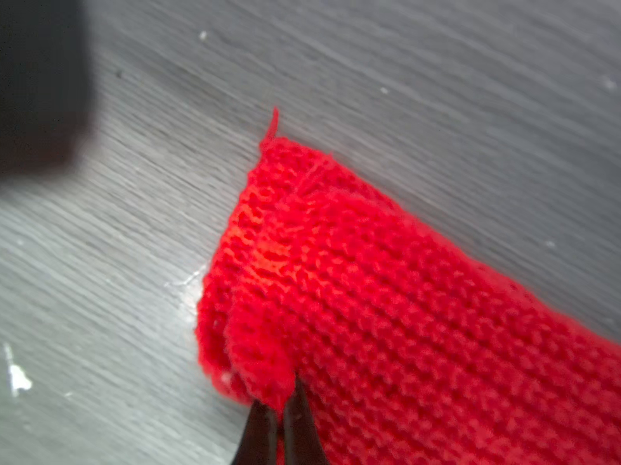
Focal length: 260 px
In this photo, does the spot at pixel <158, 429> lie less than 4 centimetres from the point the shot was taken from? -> nope
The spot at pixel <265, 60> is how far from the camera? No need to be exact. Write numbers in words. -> nine centimetres
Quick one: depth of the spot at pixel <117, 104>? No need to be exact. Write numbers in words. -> nine centimetres
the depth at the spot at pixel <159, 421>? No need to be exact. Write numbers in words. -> ten centimetres
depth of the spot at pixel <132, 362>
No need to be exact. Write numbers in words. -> nine centimetres
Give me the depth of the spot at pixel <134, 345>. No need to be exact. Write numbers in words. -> nine centimetres
